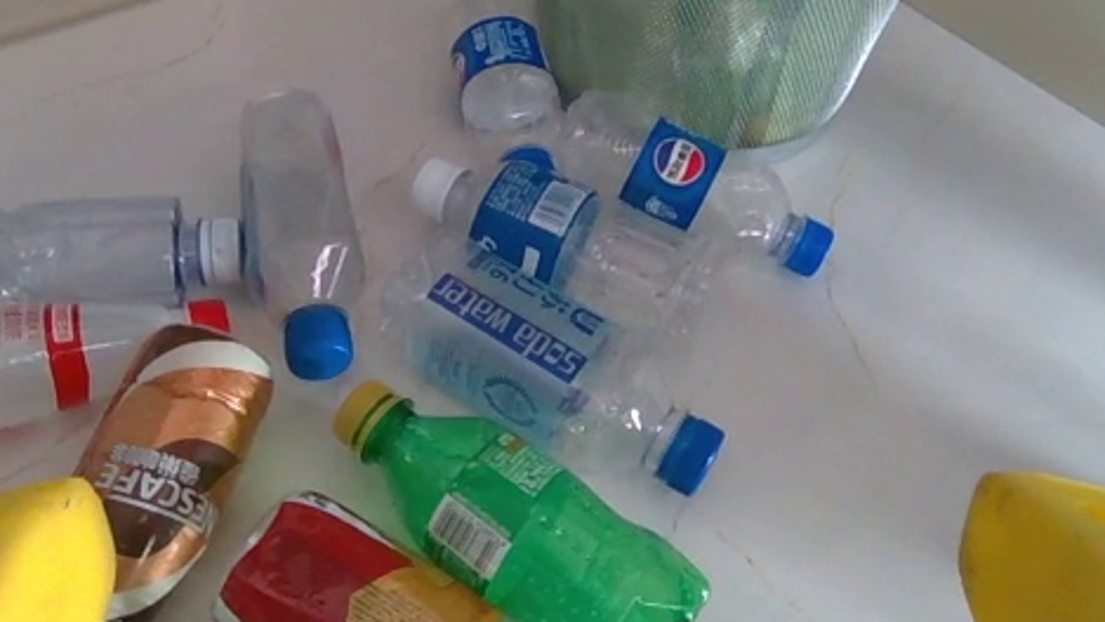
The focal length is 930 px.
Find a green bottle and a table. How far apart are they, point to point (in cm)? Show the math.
Green bottle: pixel (543, 531), depth ~ 33.8 cm
Table: pixel (1084, 300), depth ~ 52.4 cm
Offset in the image plane ~ 31.9 cm
Depth offset = 52.4 - 33.8 = 18.6 cm
Distance = sqrt(offset in the image plane**2 + depth offset**2) = sqrt(31.9**2 + 18.6**2) = 36.9 cm
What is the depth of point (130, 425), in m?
0.352
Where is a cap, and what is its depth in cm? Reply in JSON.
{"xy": [366, 418], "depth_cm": 38.1}
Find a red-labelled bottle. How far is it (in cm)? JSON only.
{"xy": [354, 618], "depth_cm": 31.1}
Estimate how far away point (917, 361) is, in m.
0.480
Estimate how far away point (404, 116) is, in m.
0.575
